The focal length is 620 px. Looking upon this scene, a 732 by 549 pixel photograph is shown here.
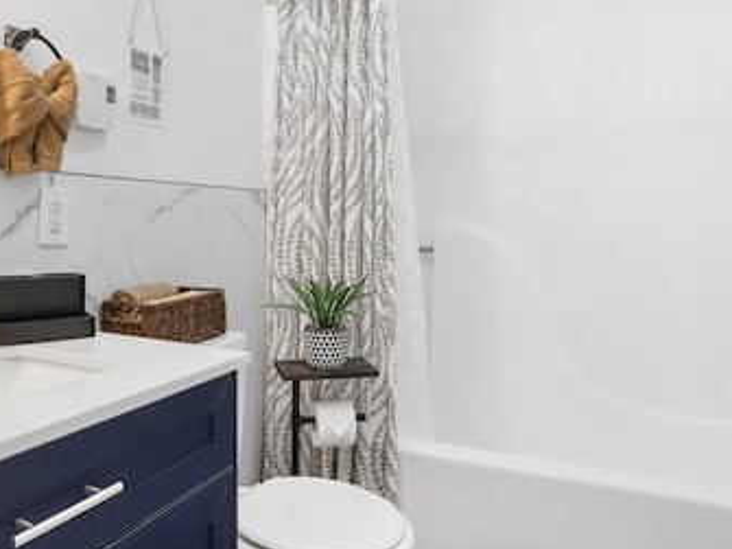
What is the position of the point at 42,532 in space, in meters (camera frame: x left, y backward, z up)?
(0.38, -0.69, -0.30)

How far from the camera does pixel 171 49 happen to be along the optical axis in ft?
5.50

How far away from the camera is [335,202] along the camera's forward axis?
2041 mm

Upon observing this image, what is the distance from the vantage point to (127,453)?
86 cm

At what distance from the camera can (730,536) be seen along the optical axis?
1.78 meters

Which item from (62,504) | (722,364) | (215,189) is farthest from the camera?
(722,364)

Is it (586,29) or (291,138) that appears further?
(586,29)

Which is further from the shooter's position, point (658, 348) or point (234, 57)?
point (658, 348)

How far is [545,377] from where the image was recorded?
2.62m

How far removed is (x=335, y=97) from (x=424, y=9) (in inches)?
38.8

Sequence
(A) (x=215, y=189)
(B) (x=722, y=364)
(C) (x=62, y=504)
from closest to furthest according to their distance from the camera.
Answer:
(C) (x=62, y=504) < (A) (x=215, y=189) < (B) (x=722, y=364)

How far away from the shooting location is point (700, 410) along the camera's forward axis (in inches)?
98.2

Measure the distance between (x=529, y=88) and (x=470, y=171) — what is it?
406mm

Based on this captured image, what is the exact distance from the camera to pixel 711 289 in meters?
2.48

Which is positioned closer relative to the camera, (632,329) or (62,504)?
(62,504)

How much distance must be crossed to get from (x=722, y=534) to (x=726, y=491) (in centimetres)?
12

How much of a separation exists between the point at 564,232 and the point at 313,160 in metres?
1.13

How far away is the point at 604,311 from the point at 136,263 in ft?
6.01

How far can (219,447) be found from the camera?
108cm

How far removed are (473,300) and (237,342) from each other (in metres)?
1.26

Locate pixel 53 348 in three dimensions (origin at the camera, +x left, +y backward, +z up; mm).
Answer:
(602, -1119, -143)

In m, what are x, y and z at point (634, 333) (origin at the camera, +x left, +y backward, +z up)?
(-0.98, -2.57, -0.20)

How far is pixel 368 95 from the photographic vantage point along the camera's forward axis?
1976 millimetres
